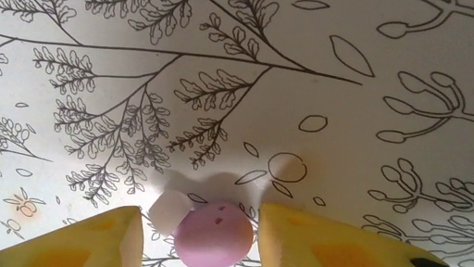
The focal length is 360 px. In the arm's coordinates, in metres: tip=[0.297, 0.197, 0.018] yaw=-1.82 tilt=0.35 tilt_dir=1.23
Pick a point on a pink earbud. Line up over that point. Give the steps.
Pink earbud: pixel (215, 237)
Spot straight below the gripper: (200, 220)
Offset right in the picture ≈ 0.004 m
Offset up in the picture ≈ -0.003 m
Picture right, in the arm's axes = (cos(yaw), sin(yaw)) = (cos(-1.82), sin(-1.82)) = (-0.247, -0.969)
Picture up, in the arm's axes = (-sin(yaw), cos(yaw)) = (0.969, -0.247)
Move = offset right * picture right + offset up * picture up = 0.004 * (-0.247, -0.969) + (-0.003) * (0.969, -0.247) = (-0.004, -0.003) m
New position = tip + move = (0.297, 0.197) + (-0.004, -0.003) = (0.293, 0.194) m
Length of the move = sqrt((-0.004)^2 + (-0.003)^2) = 0.005 m
Lined up before the move (within 0.02 m)? 0.005 < 0.02, so yes
